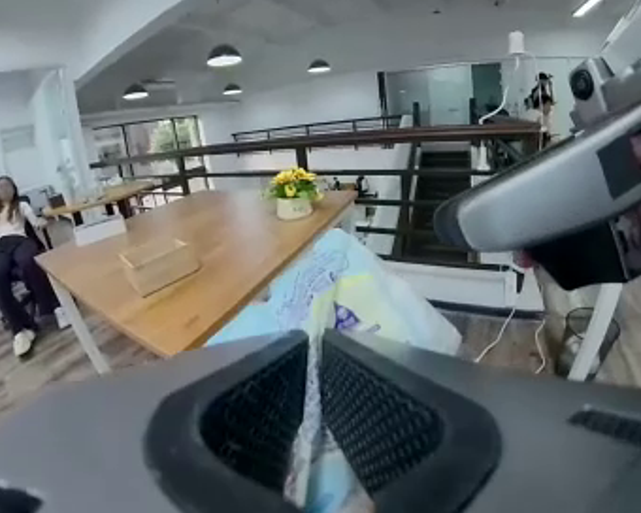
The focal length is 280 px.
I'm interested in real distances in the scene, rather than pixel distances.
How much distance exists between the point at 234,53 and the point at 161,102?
3.444 metres

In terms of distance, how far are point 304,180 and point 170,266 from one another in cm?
51.6

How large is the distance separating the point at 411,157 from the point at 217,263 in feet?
19.176

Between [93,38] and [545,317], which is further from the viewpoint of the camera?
[93,38]

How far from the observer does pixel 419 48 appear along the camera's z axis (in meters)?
5.245

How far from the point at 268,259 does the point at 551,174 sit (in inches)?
27.40

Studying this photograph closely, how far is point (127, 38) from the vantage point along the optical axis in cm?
184.7

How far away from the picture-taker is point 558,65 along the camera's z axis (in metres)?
4.115

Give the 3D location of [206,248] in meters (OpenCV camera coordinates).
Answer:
(-0.347, -0.018, 0.840)

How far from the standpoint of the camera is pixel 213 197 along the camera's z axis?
1.400 metres

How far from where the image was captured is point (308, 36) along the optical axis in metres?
5.630

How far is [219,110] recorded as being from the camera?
6748 millimetres

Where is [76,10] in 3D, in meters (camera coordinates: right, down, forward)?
(-3.166, -2.937, 2.039)

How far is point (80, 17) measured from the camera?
2075mm

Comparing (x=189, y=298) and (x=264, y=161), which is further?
(x=264, y=161)

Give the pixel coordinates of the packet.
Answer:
[340,283]

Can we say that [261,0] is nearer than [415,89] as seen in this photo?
Yes

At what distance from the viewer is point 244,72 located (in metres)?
6.296
